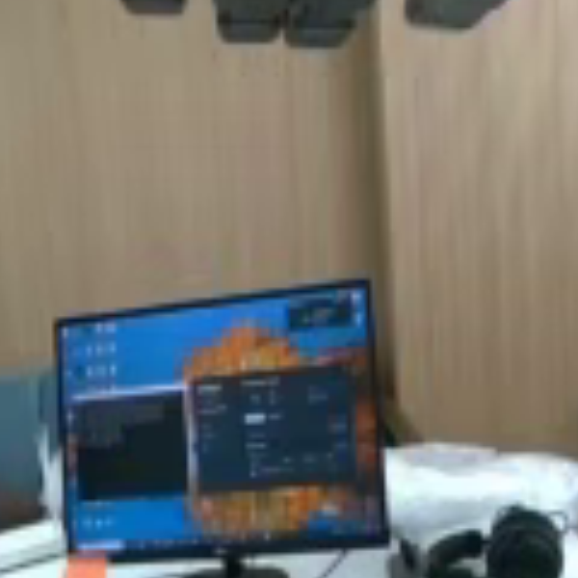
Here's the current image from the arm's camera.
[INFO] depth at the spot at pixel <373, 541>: 106 cm
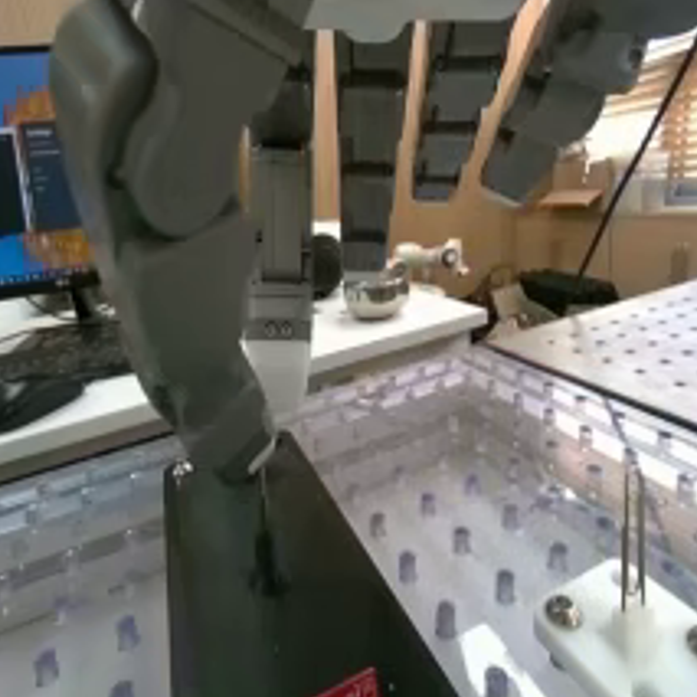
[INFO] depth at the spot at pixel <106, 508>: 23 cm
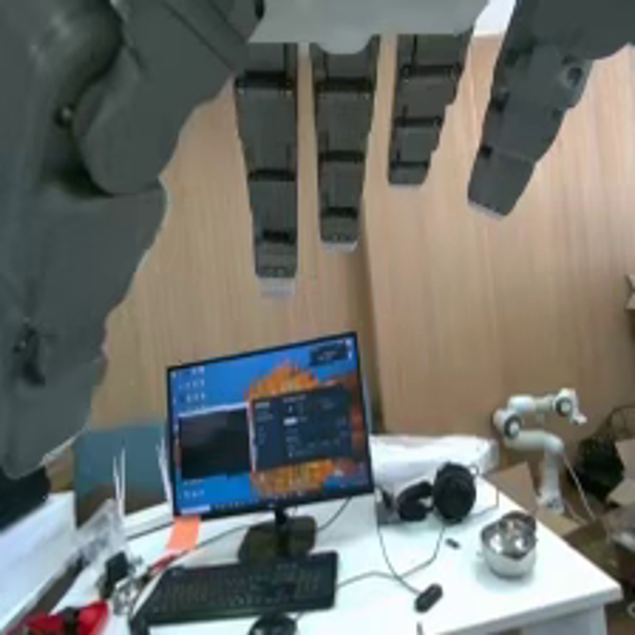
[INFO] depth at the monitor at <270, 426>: 105 cm
